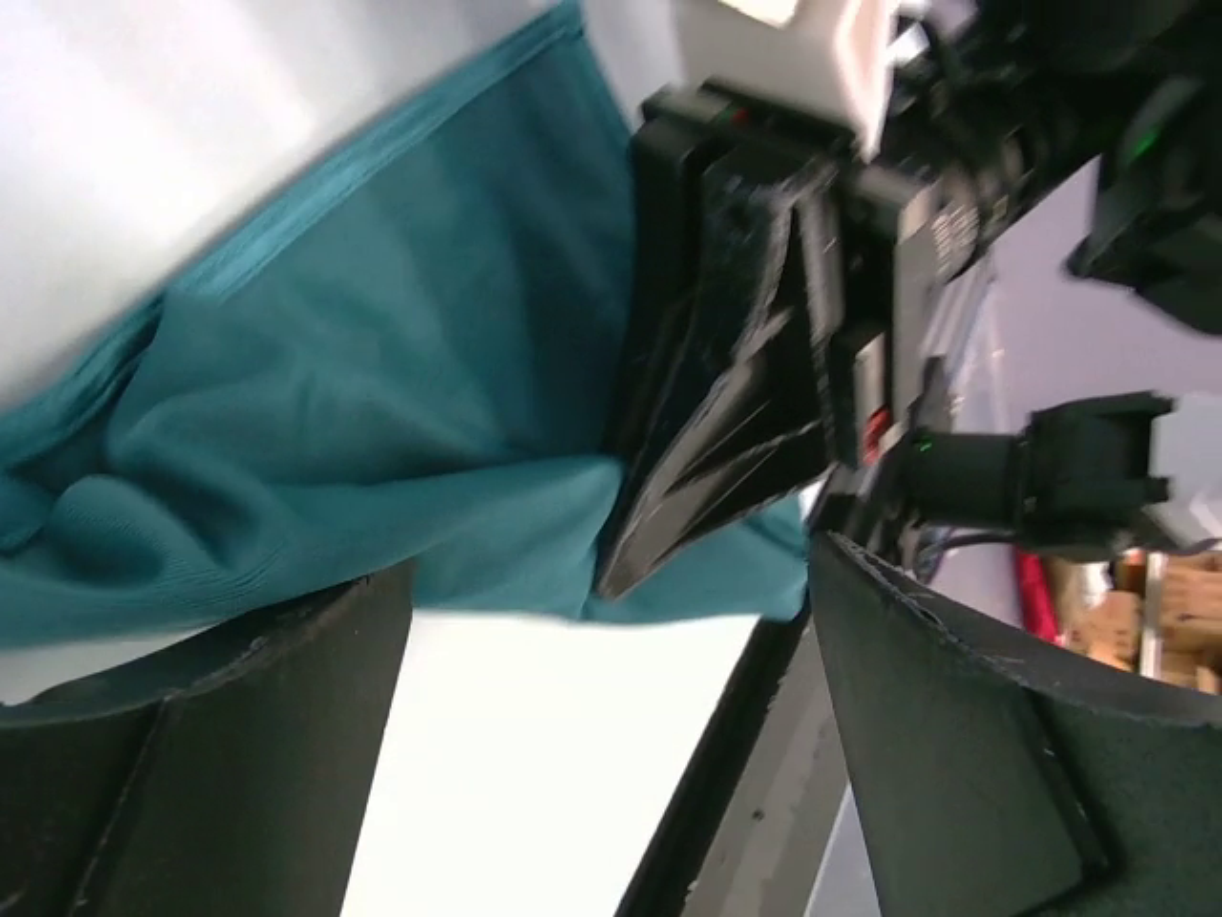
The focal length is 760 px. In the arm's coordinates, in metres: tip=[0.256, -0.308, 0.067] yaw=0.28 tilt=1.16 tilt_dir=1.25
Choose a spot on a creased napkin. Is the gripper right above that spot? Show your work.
Creased napkin: pixel (382, 421)
Where the gripper would land: (477, 531)
Error right in the picture ≈ -0.007 m
Error up in the picture ≈ 0.025 m
Picture right, in the arm's axes = (cos(yaw), sin(yaw)) = (cos(0.28), sin(0.28)) = (0.961, 0.276)
Picture up, in the arm's axes = (-sin(yaw), cos(yaw)) = (-0.276, 0.961)
Move = error right · picture right + error up · picture up = -0.007 · (0.961, 0.276) + 0.025 · (-0.276, 0.961) = (-0.014, 0.022) m
Goal = tip + move = (0.256, -0.308) + (-0.014, 0.022) = (0.242, -0.286) m
Length of the move = √((-0.014)² + 0.022²) = 0.026 m
Lined up (within 0.02 m)? 0.026 ≥ 0.02, so no
